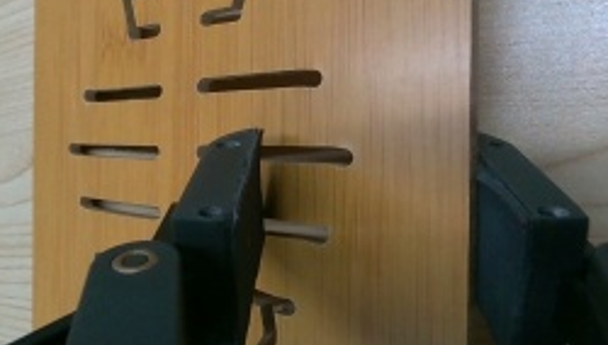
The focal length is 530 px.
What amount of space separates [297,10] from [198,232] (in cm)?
4.6

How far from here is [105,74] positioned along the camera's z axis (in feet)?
0.460

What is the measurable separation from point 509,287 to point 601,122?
0.163ft

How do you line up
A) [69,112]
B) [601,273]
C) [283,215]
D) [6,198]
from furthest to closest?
[6,198], [69,112], [283,215], [601,273]

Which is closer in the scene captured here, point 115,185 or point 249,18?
point 249,18

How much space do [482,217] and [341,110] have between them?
29 mm

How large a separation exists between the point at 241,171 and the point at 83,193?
8.2 centimetres

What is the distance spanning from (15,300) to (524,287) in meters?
0.168

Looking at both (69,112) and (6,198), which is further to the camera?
(6,198)

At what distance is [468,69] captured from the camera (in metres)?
0.079

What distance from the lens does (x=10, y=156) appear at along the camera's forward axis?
17.8 cm

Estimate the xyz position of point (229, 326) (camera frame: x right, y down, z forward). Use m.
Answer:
(-0.010, 0.022, 0.076)

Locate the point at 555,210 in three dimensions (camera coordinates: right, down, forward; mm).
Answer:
(33, 5, 69)

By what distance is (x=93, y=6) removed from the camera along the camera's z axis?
0.470 ft

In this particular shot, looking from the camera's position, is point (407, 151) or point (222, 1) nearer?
point (407, 151)

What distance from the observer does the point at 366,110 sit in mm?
89

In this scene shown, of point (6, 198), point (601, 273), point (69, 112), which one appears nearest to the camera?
point (601, 273)

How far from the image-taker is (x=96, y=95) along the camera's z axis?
14.8 cm

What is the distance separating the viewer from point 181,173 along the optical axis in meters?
0.120

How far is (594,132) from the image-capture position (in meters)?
0.104

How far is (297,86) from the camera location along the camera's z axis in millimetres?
97

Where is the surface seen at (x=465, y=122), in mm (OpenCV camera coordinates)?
(25, -8, 80)

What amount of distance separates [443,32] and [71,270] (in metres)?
0.123
